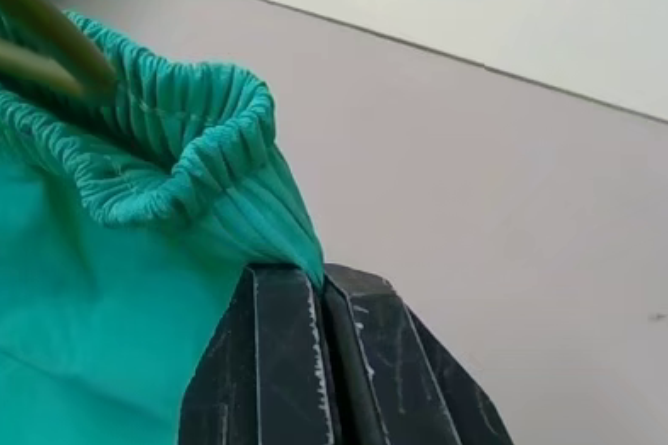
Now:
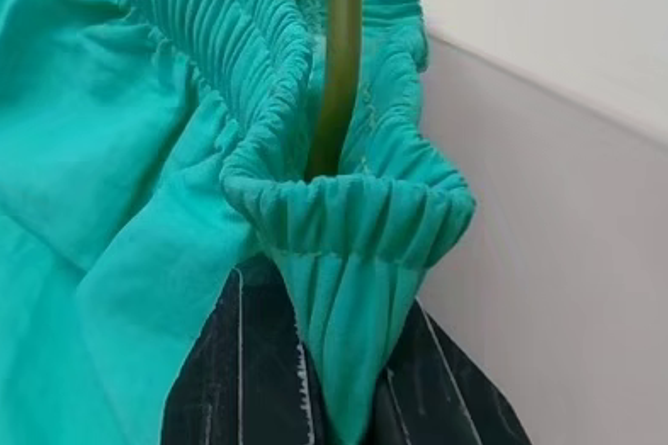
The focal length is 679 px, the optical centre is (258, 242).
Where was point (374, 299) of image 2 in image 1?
moved
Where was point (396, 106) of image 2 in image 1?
moved
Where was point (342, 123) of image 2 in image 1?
moved
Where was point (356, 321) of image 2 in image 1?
moved
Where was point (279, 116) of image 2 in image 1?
moved
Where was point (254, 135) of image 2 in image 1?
moved
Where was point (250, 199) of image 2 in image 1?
moved
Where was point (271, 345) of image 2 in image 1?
on the gripper
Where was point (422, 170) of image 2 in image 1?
moved
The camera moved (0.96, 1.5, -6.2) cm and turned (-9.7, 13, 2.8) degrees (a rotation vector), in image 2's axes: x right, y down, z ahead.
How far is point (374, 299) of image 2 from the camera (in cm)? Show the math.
In image 1: it moved, so can't triangulate
Estimated depth: about 6.5 cm
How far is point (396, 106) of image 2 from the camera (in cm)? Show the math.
In image 1: it moved, so can't triangulate
Estimated depth: about 8.2 cm
